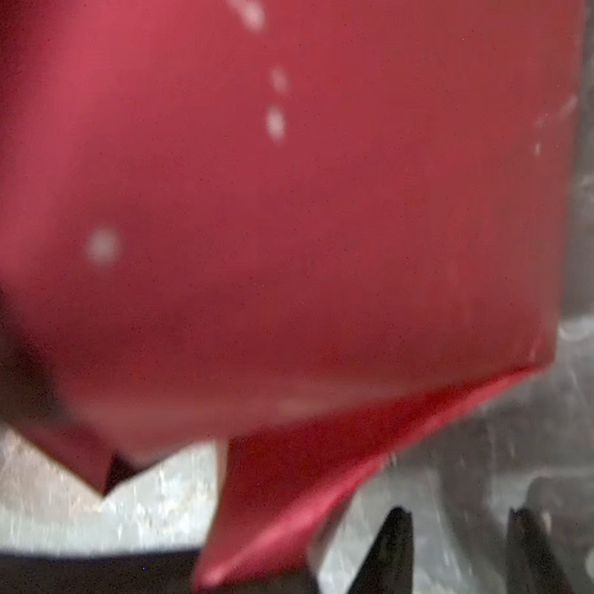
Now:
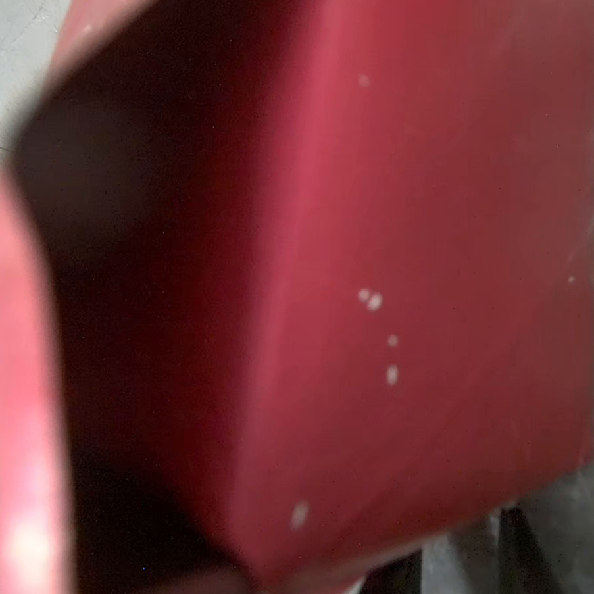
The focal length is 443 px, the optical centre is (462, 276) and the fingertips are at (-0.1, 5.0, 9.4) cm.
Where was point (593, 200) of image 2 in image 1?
[577, 89]
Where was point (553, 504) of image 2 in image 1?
[548, 410]
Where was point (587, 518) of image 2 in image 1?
[582, 420]
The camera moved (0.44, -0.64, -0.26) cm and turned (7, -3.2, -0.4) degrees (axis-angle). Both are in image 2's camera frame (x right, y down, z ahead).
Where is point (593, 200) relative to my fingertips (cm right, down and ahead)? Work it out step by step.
In image 1: (577, 89)
Lens distortion: small, but non-square pixels can throw off triangulation
Estimated depth ≈ 10.3 cm
Right of the camera = (x - centre x) × depth / focal length = (593 - 462) × 10.3 / 443 = 3.0 cm
Down from the camera = (y - centre y) × depth / focal length = (200 - 276) × 10.3 / 443 = -1.8 cm
From the fingertips = (right, down, depth) - fingertips = (3.0, -1.8, 10.3) - (-0.1, 5.0, 9.4) = (3.1, -6.8, 0.9) cm
If I closed now, would that point be between the fingertips? no
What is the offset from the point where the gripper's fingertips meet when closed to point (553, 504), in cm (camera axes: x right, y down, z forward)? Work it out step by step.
In image 1: (548, 410)
Lens distortion: small, but non-square pixels can throw off triangulation
Estimated depth ≈ 9.5 cm
Right of the camera ≈ 2.0 cm
Down from the camera ≈ 4.6 cm
From the fingertips = (right, down, depth) - fingertips = (2.0, 4.6, 9.5) - (-0.1, 5.0, 9.4) = (2.1, -0.4, 0.1) cm
If I closed now, would that point be between the fingertips? maybe
